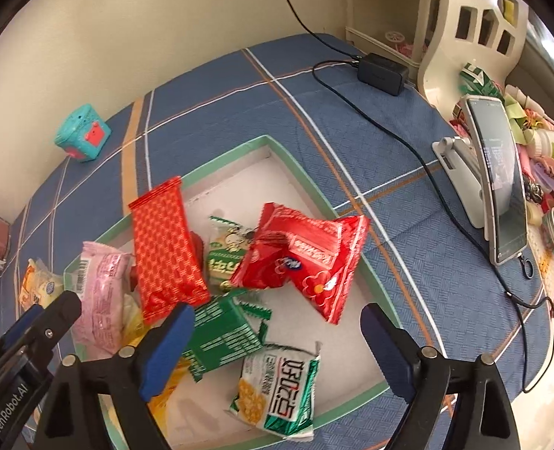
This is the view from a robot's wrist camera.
The z-distance from the camera to the spot at pixel (255, 232) is 17.5 centimetres.
The distance separating the spot at pixel (246, 149) and the spot at pixel (117, 376) is roughly 20.0 centimetres.
The direct distance between the spot at pixel (421, 306) and the spot at pixel (462, 239) works out to 8.2 centimetres.
Of the pair the spot at pixel (421, 306) and the spot at pixel (246, 149), the one farther out is the spot at pixel (246, 149).
The camera depth at the spot at pixel (394, 292) is 16.2 centimetres.
